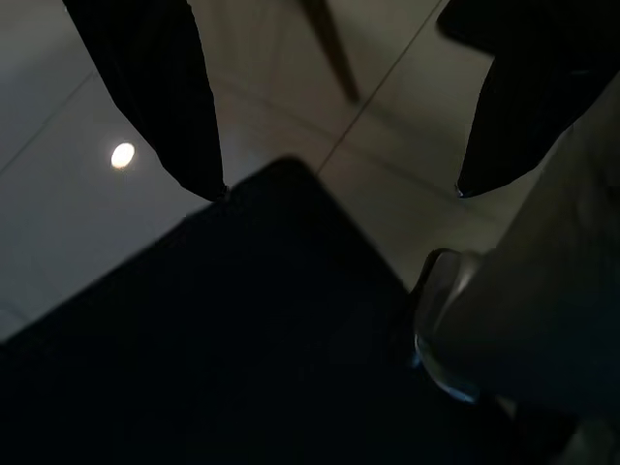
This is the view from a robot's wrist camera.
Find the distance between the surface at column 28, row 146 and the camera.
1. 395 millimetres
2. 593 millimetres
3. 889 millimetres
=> 3.
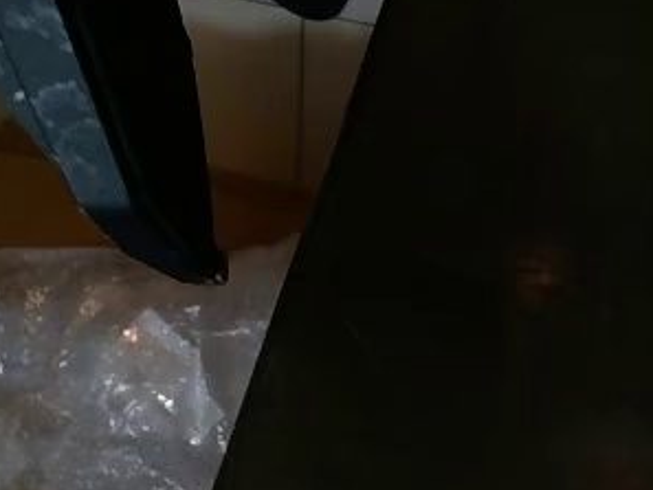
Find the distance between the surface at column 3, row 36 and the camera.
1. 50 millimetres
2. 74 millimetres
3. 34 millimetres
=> 2.
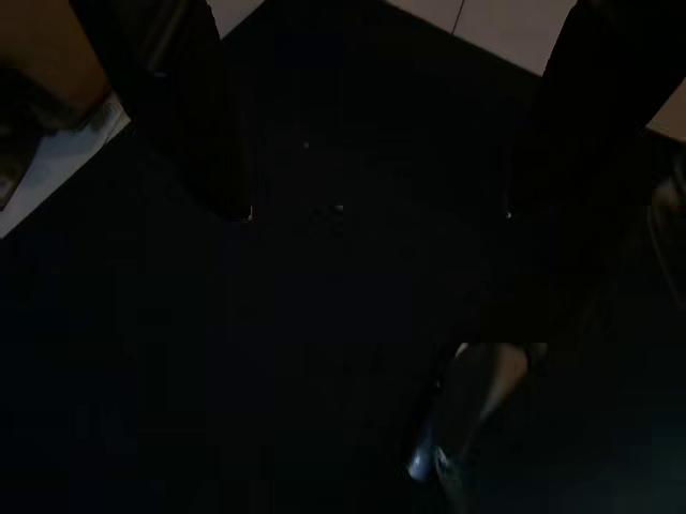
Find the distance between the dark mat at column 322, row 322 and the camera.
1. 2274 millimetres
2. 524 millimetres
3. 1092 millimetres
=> 2.
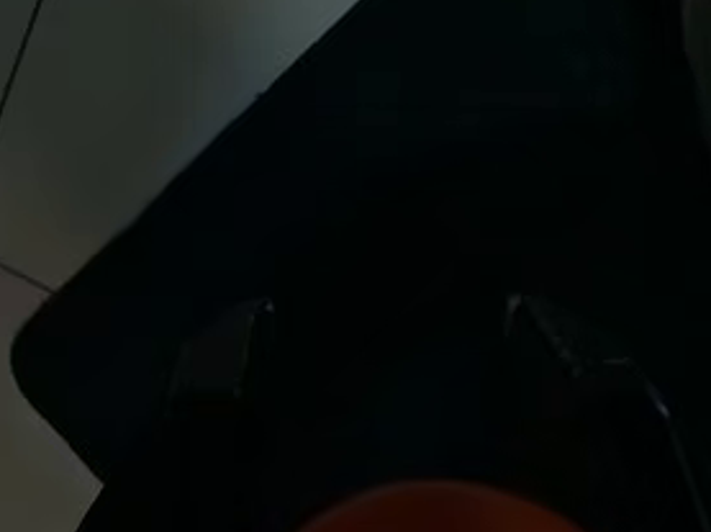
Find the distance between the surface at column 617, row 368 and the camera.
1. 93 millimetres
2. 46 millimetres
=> 1.
